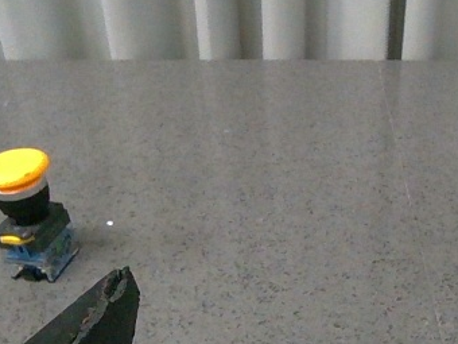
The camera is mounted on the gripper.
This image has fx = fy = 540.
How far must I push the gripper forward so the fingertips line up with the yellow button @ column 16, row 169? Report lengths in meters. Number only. 0.183
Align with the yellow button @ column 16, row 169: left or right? left
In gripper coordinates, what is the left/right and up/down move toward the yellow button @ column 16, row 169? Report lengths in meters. left: 0.165, down: 0.085
